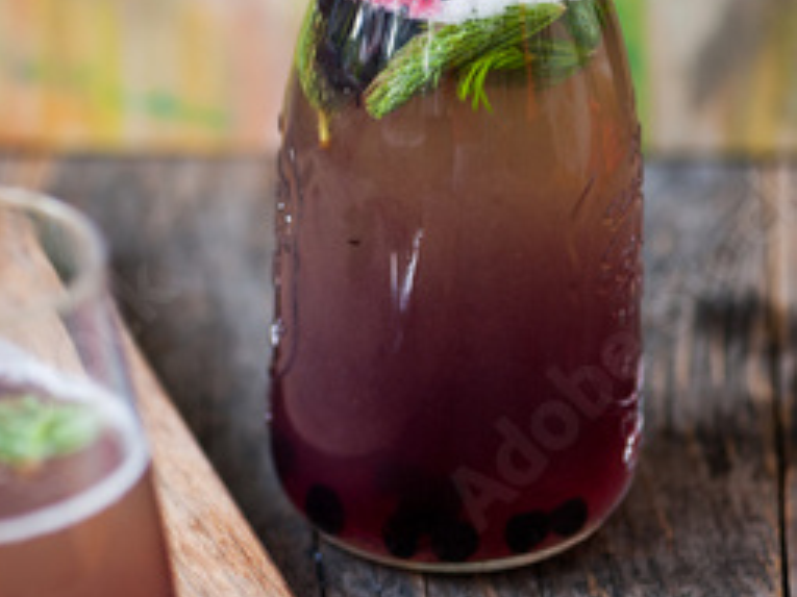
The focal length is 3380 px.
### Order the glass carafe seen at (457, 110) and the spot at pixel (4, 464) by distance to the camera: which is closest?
The nearer one is the spot at pixel (4, 464).

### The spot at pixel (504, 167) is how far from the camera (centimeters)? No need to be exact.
About 73 centimetres from the camera.

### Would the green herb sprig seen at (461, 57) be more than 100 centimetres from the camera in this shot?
nope

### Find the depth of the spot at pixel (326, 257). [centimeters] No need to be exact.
Approximately 75 centimetres.

